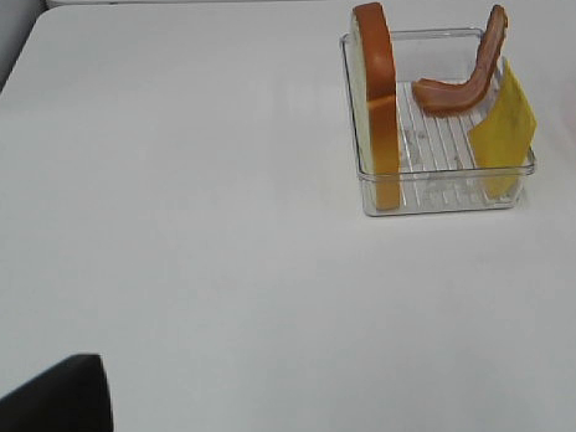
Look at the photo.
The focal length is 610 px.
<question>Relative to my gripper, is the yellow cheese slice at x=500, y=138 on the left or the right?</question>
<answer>right</answer>
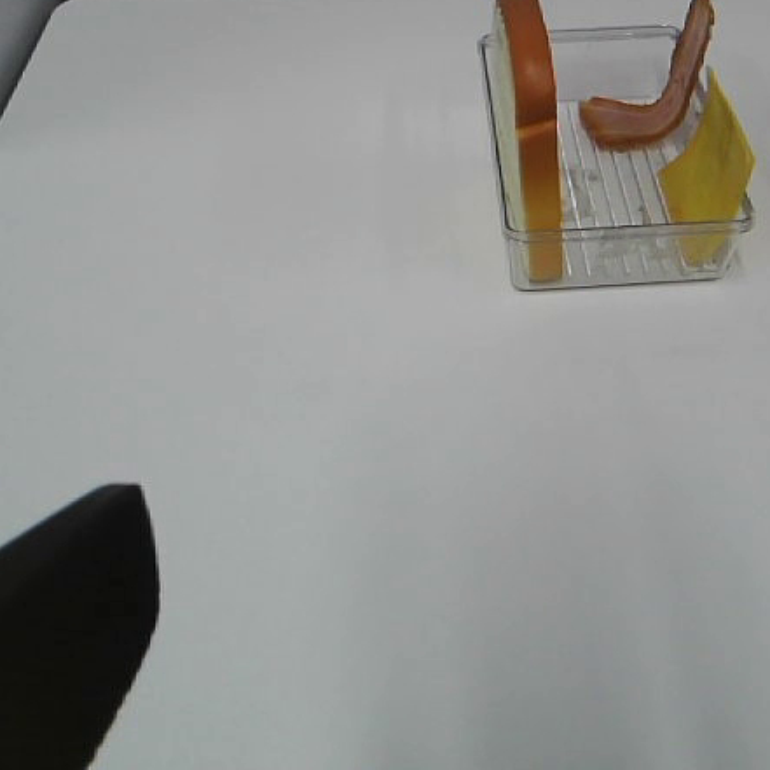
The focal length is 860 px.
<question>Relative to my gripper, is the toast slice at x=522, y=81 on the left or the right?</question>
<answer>right</answer>
